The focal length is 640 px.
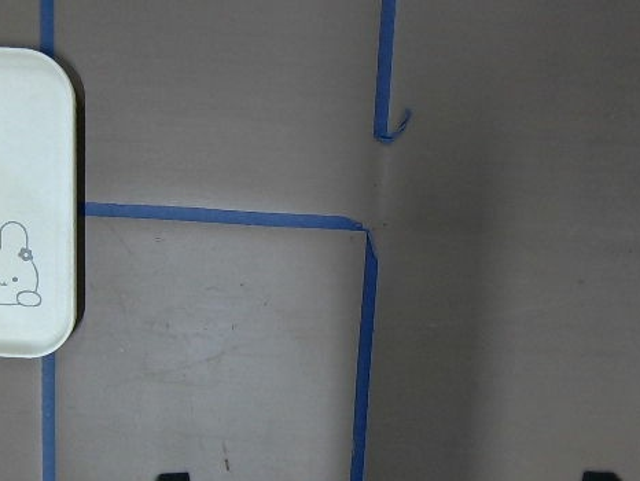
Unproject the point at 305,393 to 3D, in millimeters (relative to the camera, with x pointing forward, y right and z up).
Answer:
(490, -11, -118)

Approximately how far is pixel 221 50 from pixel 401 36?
5.06 inches

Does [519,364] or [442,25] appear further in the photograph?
[519,364]

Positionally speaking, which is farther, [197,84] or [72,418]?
[72,418]

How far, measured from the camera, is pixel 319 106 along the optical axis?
0.46 metres

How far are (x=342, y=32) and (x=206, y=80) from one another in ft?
0.34

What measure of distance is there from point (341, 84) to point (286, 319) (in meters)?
0.18

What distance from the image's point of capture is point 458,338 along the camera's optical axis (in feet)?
1.58

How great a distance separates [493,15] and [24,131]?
0.35m

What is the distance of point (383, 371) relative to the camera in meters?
0.49

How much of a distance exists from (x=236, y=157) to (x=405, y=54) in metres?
0.14

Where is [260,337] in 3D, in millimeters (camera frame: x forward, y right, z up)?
(485, -45, -74)

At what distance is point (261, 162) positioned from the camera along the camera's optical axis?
46.9 centimetres

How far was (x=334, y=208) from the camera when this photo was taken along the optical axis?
0.47m

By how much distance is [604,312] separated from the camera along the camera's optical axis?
479mm

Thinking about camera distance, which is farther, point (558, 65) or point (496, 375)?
point (496, 375)

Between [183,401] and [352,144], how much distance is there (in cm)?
23.5

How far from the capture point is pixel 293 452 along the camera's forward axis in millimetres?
497

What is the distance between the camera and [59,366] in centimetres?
49.0

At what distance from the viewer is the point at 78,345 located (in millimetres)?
488

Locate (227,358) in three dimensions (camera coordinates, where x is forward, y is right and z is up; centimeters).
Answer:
(48.8, -7.1, -9.0)
